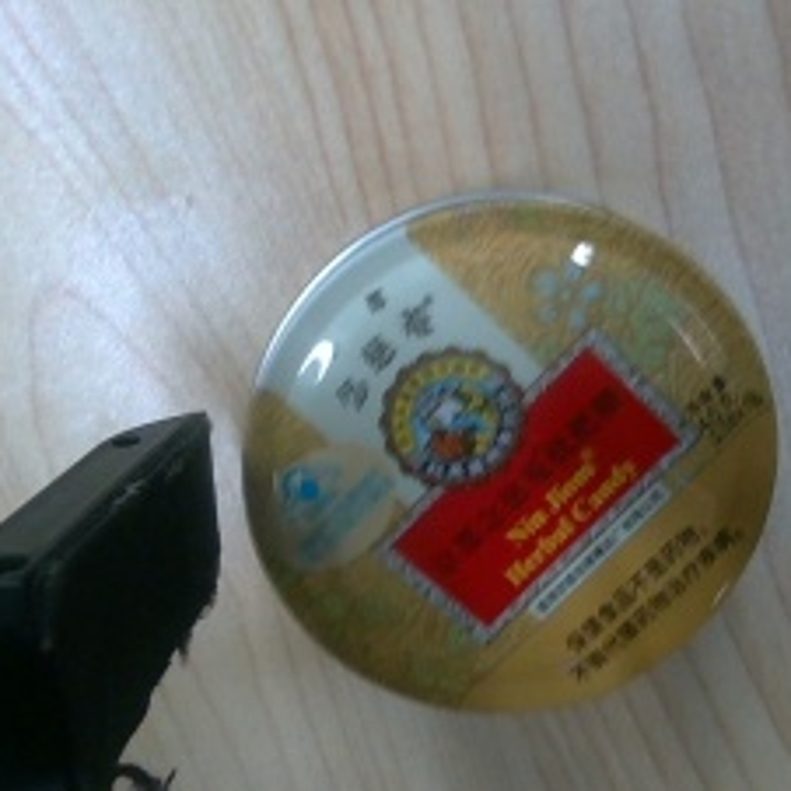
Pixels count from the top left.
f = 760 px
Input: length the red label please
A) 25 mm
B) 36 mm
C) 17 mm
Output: B
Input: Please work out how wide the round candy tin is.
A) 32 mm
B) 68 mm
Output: B
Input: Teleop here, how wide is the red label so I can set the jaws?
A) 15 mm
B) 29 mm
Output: A
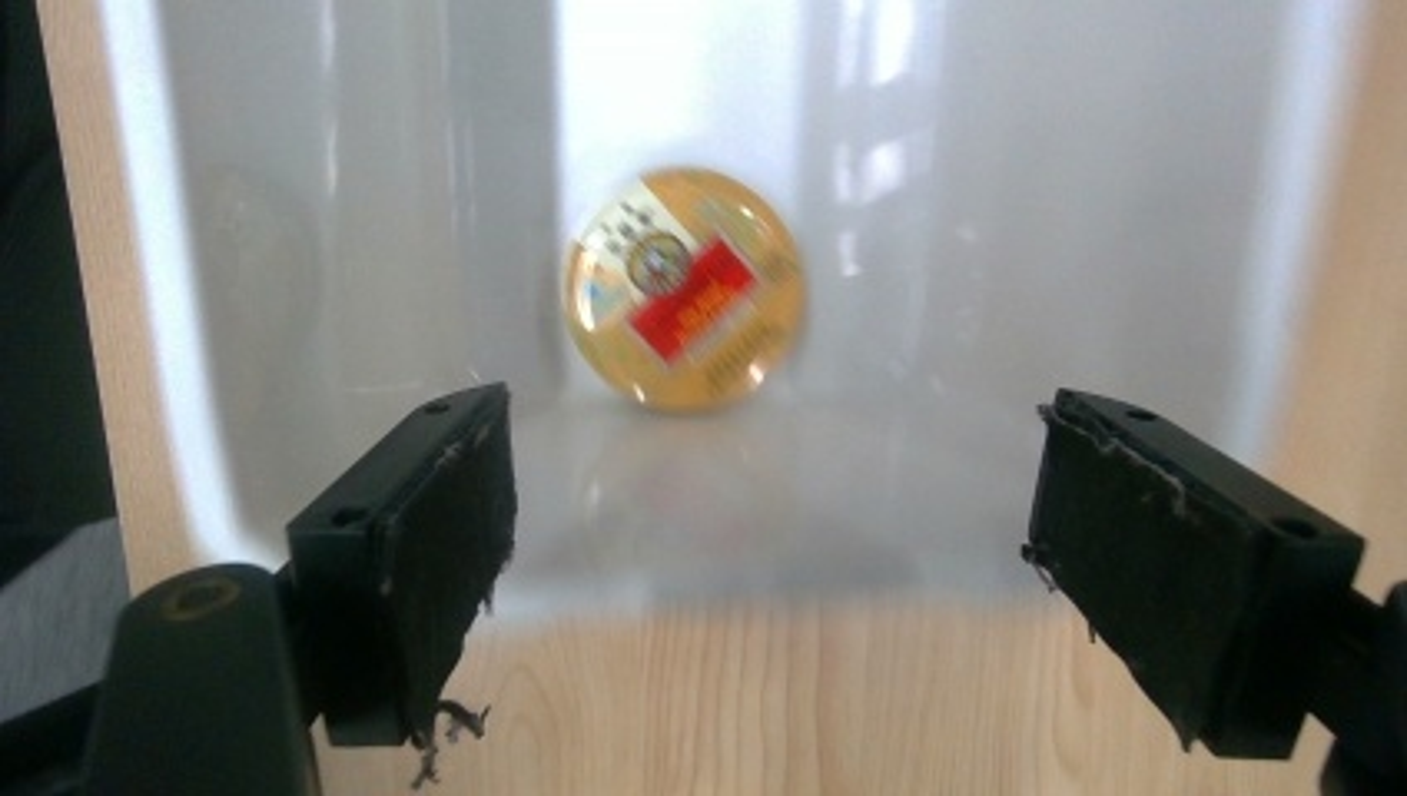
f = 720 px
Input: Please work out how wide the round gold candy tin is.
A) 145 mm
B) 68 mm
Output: B
